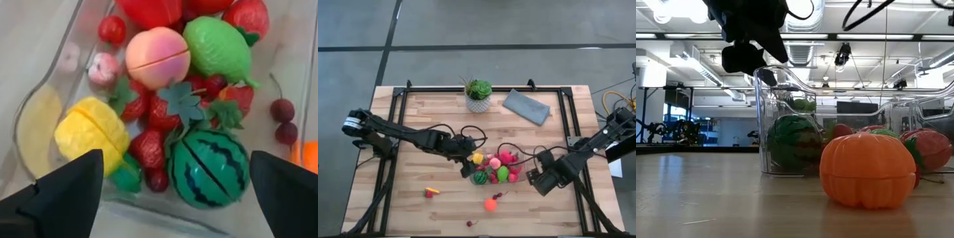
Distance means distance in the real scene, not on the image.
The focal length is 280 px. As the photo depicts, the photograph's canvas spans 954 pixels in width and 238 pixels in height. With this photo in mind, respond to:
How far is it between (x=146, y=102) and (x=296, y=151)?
158 mm

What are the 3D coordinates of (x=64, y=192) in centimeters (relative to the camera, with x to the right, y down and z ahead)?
(-2.4, 1.9, 7.0)

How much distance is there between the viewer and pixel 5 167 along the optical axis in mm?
206

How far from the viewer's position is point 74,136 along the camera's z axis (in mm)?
182

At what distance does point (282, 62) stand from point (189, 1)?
128mm

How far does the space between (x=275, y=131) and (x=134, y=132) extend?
5.93 inches

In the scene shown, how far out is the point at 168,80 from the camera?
21.4cm

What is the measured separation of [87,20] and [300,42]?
240 mm

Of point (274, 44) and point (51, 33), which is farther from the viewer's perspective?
point (274, 44)

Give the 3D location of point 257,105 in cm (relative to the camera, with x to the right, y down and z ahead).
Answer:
(10.1, -1.4, 28.3)

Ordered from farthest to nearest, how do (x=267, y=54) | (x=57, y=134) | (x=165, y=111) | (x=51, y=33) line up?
(x=267, y=54) → (x=51, y=33) → (x=165, y=111) → (x=57, y=134)

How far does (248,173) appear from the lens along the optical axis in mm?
198

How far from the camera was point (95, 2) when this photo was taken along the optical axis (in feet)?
0.836

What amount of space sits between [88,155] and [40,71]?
0.158 metres

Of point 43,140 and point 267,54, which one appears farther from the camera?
point 267,54

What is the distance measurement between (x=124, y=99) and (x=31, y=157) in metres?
0.086

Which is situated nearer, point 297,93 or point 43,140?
point 43,140

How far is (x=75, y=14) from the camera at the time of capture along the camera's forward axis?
24.6cm

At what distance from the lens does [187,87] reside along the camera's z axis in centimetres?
22.2

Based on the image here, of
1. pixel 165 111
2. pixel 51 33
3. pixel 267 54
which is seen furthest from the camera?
pixel 267 54

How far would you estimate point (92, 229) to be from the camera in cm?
21.5

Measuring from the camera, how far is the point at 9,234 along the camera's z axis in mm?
48

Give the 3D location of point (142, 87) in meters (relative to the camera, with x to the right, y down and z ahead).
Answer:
(-0.013, -0.025, 0.216)
